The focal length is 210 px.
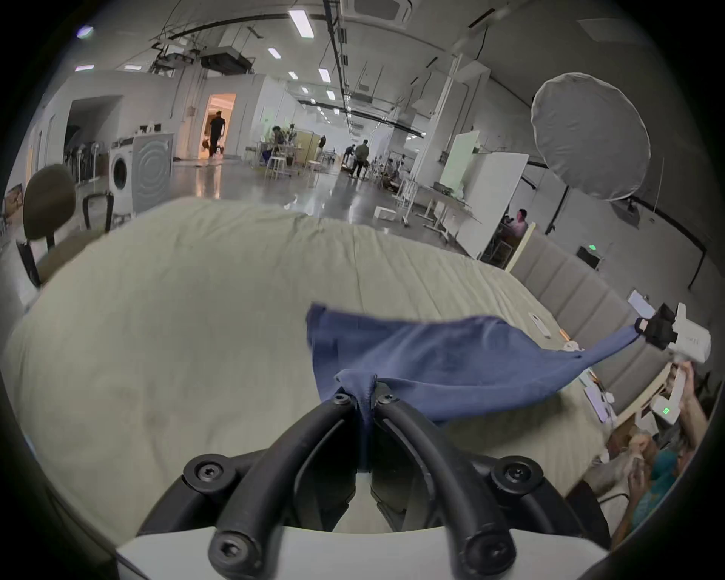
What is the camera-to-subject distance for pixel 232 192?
2.702m

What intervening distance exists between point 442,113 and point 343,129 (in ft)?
11.227

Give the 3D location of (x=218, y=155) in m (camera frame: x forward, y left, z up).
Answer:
(4.916, 4.570, 4.318)

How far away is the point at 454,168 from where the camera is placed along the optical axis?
3.567 metres

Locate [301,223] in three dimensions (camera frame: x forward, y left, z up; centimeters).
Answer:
(78.9, 23.8, 26.1)

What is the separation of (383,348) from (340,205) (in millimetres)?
3465

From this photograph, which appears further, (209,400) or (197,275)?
(197,275)

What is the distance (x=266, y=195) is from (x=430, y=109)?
245.11 inches

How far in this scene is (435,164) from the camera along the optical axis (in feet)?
16.631

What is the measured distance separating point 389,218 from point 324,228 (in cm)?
270.6

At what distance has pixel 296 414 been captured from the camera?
23.9 centimetres

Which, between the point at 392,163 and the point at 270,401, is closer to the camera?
the point at 270,401

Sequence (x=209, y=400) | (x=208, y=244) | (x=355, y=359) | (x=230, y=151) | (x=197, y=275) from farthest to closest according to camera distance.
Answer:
1. (x=230, y=151)
2. (x=208, y=244)
3. (x=197, y=275)
4. (x=355, y=359)
5. (x=209, y=400)

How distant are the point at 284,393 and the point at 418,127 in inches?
334.98

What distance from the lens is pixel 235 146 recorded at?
4.842 m

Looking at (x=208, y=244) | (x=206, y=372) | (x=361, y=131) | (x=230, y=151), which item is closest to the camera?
(x=206, y=372)

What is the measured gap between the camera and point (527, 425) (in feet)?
0.980

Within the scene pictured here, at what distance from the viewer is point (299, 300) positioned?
42.7 centimetres

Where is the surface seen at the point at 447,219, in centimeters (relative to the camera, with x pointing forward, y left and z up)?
(398.0, -171.1, 144.1)

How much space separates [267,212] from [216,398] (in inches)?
30.59

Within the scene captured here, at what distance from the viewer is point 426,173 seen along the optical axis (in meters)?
5.211

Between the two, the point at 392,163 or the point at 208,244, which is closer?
the point at 208,244

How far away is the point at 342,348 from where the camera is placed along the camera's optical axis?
0.349 meters
